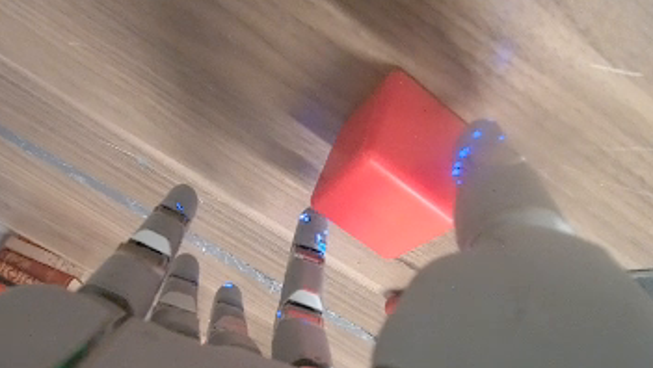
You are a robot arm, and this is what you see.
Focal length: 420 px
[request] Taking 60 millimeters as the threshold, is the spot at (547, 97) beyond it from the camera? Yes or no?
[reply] yes
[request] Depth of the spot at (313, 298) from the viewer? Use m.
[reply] It's roughly 0.140 meters from the lens.
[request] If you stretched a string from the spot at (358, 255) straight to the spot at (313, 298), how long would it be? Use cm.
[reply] Around 11.7 centimeters, point to point.
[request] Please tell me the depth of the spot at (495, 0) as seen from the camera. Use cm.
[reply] 13.1 centimeters or so.
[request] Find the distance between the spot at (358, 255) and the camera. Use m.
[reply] Depth: 0.254 meters.
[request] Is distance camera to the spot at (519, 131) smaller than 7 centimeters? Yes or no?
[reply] no
